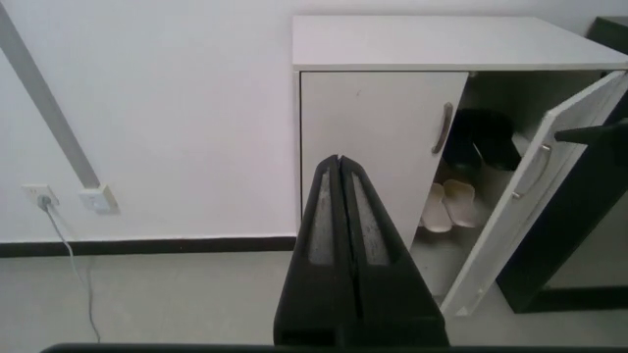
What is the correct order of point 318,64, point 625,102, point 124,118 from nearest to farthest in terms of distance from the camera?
1. point 318,64
2. point 625,102
3. point 124,118

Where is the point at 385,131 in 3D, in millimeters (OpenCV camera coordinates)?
(113, -76, 503)

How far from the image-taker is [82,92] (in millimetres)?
717

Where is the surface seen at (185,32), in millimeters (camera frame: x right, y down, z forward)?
(-260, -302, 654)

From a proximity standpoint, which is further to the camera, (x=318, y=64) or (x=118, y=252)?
(x=118, y=252)

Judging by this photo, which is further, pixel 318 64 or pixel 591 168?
pixel 591 168

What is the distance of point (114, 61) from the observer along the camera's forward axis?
2.228 feet

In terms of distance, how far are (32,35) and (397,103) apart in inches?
28.71

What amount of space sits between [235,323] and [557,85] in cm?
96.4

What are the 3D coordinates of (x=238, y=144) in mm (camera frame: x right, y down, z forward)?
(-190, -92, 827)

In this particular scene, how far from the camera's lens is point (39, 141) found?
79.4 cm

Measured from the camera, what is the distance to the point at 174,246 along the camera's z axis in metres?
1.052

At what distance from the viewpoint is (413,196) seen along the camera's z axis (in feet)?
1.995

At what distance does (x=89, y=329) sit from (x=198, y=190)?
0.504 metres

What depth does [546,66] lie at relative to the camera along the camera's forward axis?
45.6 centimetres

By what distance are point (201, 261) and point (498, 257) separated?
2.851 ft

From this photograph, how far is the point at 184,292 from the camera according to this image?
98.9 centimetres

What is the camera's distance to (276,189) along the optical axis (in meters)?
0.937

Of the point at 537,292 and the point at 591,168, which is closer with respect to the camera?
the point at 591,168

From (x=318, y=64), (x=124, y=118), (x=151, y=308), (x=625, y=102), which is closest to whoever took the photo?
(x=318, y=64)

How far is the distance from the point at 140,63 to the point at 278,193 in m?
0.474

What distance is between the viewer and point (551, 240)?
0.787m

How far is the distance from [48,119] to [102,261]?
0.526 m
